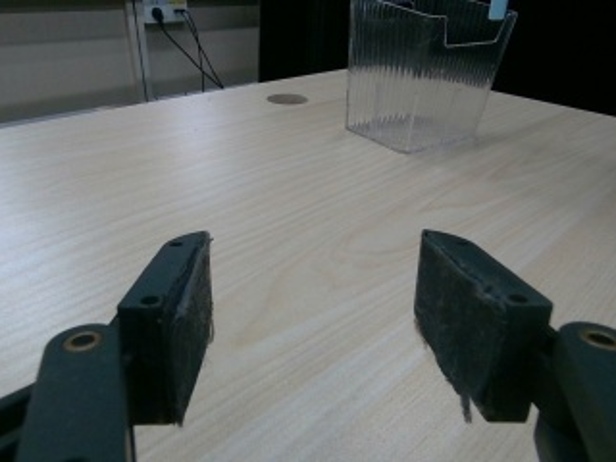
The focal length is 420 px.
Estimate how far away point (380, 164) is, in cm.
33.2
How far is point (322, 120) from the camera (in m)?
0.426
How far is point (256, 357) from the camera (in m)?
0.164
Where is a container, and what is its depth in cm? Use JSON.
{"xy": [428, 74], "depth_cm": 31.1}
